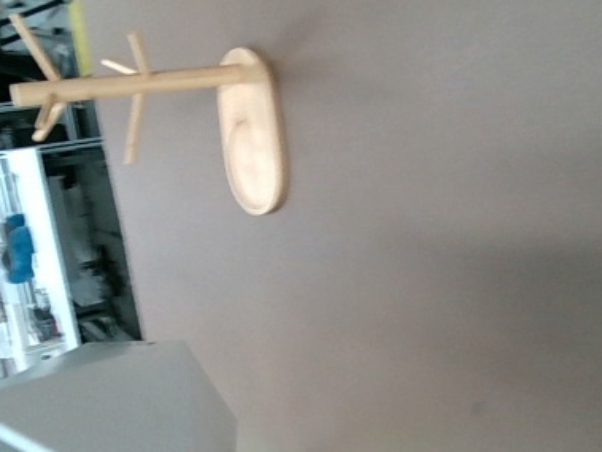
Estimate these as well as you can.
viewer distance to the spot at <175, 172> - 109.9 centimetres.
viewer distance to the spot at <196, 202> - 104.2 centimetres.
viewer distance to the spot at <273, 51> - 75.6 centimetres.
